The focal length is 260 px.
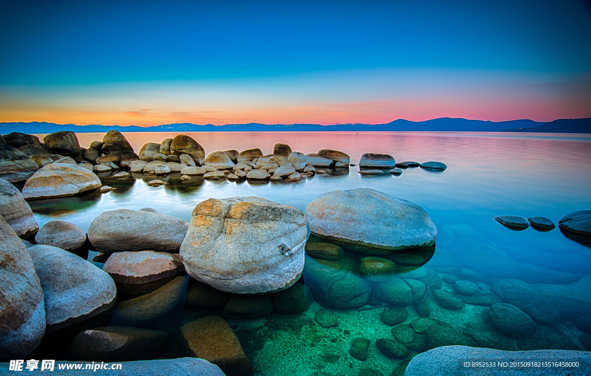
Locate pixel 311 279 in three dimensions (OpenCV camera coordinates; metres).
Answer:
(0.32, 1.86, 5.28)

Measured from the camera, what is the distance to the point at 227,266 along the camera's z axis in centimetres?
435

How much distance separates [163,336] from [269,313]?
5.18 ft

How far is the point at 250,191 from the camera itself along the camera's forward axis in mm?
13836

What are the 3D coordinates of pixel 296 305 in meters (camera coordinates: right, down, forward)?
(0.02, 2.05, 4.52)

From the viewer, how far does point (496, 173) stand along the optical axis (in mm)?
18156

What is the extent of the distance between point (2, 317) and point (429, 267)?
6953 millimetres

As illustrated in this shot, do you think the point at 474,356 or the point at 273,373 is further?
the point at 273,373

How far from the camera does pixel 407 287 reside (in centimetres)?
505

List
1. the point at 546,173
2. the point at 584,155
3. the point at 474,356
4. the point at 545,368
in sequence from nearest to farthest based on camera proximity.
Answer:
the point at 545,368, the point at 474,356, the point at 546,173, the point at 584,155

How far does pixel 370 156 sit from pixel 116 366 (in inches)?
844

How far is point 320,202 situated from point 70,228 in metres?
6.13

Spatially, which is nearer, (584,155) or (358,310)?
(358,310)

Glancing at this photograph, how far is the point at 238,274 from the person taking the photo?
4340 mm

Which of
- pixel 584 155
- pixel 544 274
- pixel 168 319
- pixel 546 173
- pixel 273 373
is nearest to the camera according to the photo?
pixel 273 373

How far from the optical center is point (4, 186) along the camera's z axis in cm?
595

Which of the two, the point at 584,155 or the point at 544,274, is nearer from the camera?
the point at 544,274

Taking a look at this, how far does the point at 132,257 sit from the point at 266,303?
2.78 meters

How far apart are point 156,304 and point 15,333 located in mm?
1645

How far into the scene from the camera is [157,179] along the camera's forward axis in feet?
54.3

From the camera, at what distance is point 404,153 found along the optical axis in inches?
1228

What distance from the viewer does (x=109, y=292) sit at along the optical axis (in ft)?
13.9

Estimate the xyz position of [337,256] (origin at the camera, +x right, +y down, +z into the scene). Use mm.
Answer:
(995, 1604, 6113)
